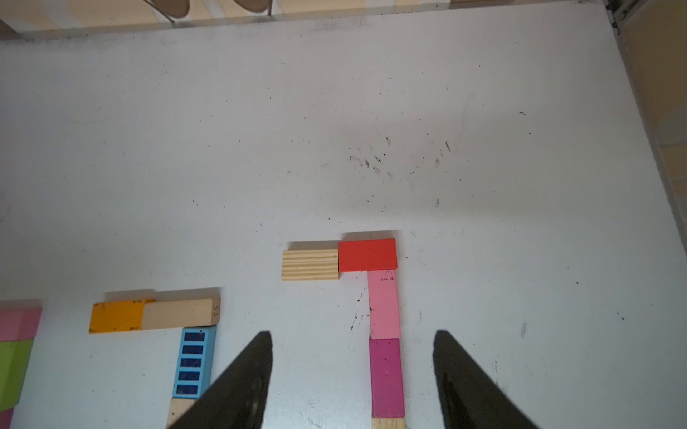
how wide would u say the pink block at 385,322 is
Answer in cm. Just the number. 2.9
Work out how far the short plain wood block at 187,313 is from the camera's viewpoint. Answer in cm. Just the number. 25.6
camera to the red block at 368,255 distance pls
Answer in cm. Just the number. 25.8
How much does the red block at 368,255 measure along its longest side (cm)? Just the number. 6.1
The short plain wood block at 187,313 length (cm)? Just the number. 8.2
